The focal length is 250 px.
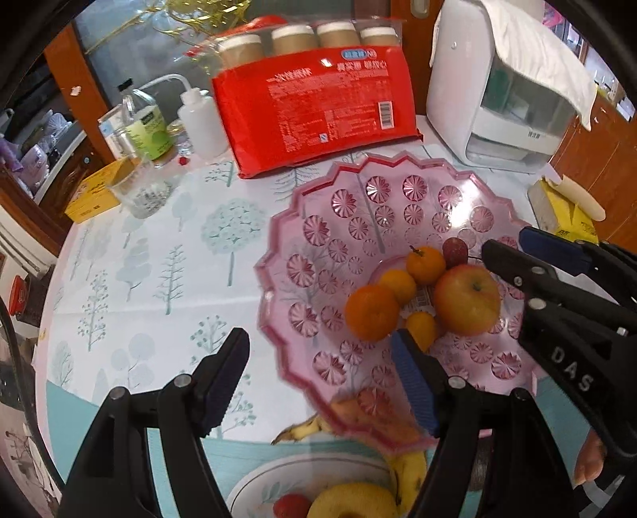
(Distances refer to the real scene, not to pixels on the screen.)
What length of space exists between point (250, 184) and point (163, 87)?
0.911 ft

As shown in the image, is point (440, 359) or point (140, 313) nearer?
point (440, 359)

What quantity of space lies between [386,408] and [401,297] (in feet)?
0.31

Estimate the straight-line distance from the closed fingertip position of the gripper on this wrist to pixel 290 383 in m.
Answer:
0.04

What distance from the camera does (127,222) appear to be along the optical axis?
0.32 meters

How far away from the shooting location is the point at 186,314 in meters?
0.24

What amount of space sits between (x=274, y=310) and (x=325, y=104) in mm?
257

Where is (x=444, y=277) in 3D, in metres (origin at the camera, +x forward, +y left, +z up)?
(0.190, -0.109, -0.007)

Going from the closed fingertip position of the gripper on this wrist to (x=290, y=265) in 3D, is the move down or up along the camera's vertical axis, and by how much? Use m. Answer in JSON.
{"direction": "up", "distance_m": 0.038}

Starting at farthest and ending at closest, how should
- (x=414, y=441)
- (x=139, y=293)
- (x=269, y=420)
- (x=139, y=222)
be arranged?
(x=139, y=222) → (x=139, y=293) → (x=269, y=420) → (x=414, y=441)

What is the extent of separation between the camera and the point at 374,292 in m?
0.19

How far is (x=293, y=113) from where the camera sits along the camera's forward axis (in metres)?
0.26

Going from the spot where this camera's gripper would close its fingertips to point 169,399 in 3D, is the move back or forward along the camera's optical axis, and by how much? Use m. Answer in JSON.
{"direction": "back", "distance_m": 0.070}

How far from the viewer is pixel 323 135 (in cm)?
28.6

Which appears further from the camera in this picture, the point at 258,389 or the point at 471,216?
the point at 471,216

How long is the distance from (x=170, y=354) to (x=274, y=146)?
27.7 centimetres

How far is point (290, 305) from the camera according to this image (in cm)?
18.4

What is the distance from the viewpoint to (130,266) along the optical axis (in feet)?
0.91

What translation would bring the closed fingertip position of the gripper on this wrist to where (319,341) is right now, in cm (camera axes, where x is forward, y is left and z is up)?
(5.2, -0.2, -2.0)

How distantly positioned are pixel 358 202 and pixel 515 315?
0.653 ft

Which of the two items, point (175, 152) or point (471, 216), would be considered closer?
point (471, 216)

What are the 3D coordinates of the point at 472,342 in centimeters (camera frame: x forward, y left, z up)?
(19.1, -14.7, -6.8)

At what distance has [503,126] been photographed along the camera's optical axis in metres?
0.22

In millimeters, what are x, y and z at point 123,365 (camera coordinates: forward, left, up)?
(214, 238, -117)

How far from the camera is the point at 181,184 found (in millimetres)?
343

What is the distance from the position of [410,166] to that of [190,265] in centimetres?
27.8

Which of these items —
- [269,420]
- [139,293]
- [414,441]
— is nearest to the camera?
[414,441]
